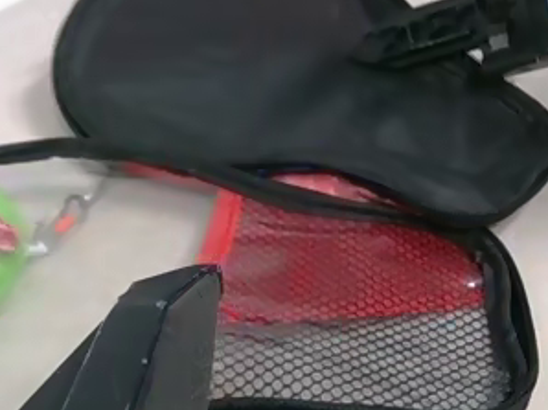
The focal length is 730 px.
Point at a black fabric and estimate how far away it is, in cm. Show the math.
Location: (205, 48)
Edge pixels: (77, 3), (547, 112)
Apparent size = √((547 − 77)² + (112 − 3)²) = 482 px
Real size ≈ 26.4 cm
Depth = focal length × real size ÷ apparent size = 730 × 26.4 ÷ 482 = 40.0 cm
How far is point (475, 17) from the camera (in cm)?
34.5
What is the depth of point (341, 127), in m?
0.357
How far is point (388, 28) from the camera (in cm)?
37.5
